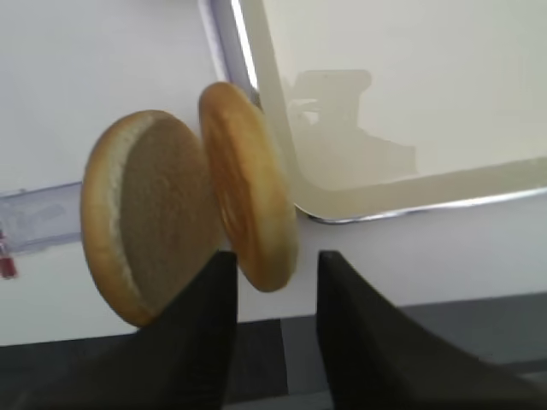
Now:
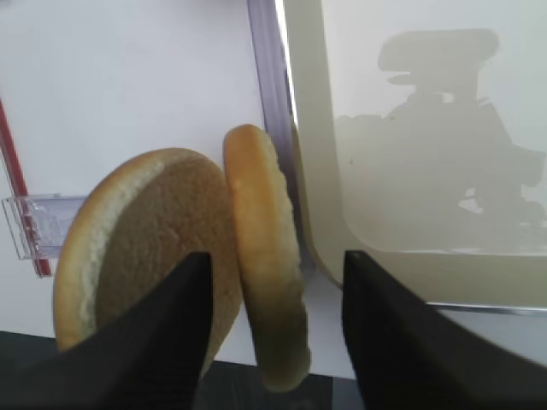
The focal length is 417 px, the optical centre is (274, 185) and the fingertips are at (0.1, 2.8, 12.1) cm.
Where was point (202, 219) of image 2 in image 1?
[184, 174]
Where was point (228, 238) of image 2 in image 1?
[204, 194]
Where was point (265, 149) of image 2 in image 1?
[244, 95]
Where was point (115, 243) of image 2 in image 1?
[128, 175]
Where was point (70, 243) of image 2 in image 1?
[92, 175]
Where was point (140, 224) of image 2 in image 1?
[142, 166]
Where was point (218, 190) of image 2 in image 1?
[193, 150]
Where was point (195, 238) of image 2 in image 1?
[181, 189]
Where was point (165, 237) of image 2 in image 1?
[160, 182]
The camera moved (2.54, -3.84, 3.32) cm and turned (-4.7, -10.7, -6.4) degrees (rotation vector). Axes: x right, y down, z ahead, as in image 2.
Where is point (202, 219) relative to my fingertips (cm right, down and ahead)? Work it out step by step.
In image 1: (184, 174)
Lens distortion: small
Without the rotation = (184, 174) rotated by (4.7, 10.7, 6.4) degrees = (266, 135)
Shift in y = 135 − 219 = -84 px
Pixels from centre = 135 − 185 = -50 px
Depth = (focal length × move down − pixels from centre × move ahead) / shift = (417 × (-3.84) − (-50) × 3.32) / (-84) = (-1601.28 − (-166)) / (-84) = -1435.28 / (-84) = 17.1 cm
Right of the camera = (x − centre x) × depth / focal length = (202 − 274) × 17.1 / 417 = -3.0 cm
Down from the camera = (y − centre y) × depth / focal length = (219 − 185) × 17.1 / 417 = 1.4 cm
From the fingertips = (right, down, depth) − fingertips = (-3.0, 1.4, 17.1) − (0.1, 2.8, 12.1) = (-3.1, -1.4, 5.0) cm
Would closing now pinch that exact spot? no
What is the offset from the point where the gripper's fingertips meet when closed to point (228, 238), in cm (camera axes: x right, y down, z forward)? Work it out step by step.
In image 1: (204, 194)
Lens distortion: small
Without the rotation = (204, 194) rotated by (4.7, 10.7, 6.4) degrees = (284, 156)
Shift in y = 156 − 238 = -82 px
Pixels from centre = 156 − 185 = -29 px
Depth = (focal length × move down − pixels from centre × move ahead) / shift = (417 × (-3.84) − (-29) × 3.32) / (-82) = (-1601.28 − (-96.28)) / (-82) = -1505 / (-82) = 18.4 cm
Right of the camera = (x − centre x) × depth / focal length = (228 − 274) × 18.4 / 417 = -2.0 cm
Down from the camera = (y − centre y) × depth / focal length = (238 − 185) × 18.4 / 417 = 2.3 cm
From the fingertips = (right, down, depth) − fingertips = (-2.0, 2.3, 18.4) − (0.1, 2.8, 12.1) = (-2.1, -0.5, 6.3) cm
Would closing now pinch that exact spot? no
